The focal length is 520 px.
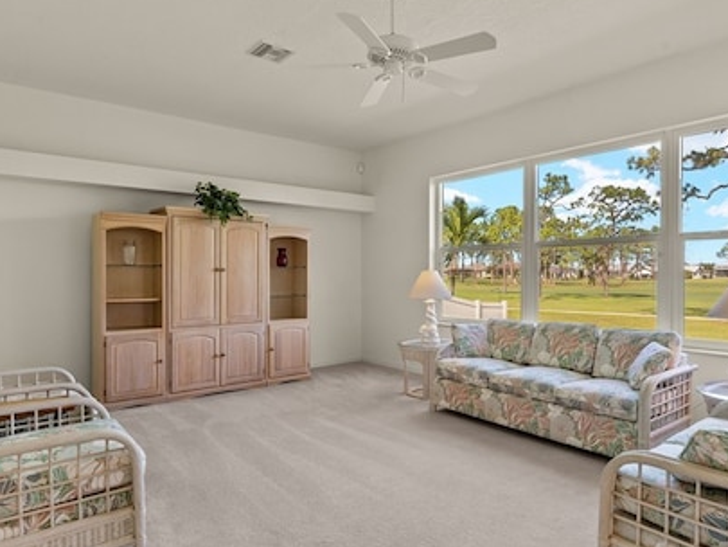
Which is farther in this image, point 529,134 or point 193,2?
point 529,134

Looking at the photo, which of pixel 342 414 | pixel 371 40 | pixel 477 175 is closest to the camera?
pixel 371 40

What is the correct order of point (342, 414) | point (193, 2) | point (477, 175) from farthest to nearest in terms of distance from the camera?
point (477, 175)
point (342, 414)
point (193, 2)

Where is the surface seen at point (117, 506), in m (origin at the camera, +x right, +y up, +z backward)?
(-1.07, -1.02, -2.31)

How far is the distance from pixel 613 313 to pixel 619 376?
2.91 ft

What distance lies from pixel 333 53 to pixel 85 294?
3373mm

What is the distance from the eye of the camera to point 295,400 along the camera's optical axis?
5.05 meters

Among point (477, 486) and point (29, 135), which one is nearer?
point (477, 486)

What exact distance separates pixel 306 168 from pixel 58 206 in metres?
2.80

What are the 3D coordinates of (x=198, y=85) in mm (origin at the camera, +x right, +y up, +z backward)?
(-1469, 1679, -4756)

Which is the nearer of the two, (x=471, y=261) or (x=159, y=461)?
(x=159, y=461)

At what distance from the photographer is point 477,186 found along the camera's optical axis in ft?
19.1

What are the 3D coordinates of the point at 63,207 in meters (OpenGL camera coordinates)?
(-2.87, 0.62, -5.15)

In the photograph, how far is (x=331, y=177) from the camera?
694cm

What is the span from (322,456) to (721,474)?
8.02ft

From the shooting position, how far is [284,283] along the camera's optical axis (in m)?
6.52

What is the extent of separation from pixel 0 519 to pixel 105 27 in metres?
3.09

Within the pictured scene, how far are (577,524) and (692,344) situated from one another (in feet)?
7.21

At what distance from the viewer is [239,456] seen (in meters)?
3.55

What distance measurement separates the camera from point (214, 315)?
5.41 metres

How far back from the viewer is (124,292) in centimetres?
533

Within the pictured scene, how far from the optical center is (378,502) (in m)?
2.81

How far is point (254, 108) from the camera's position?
542cm
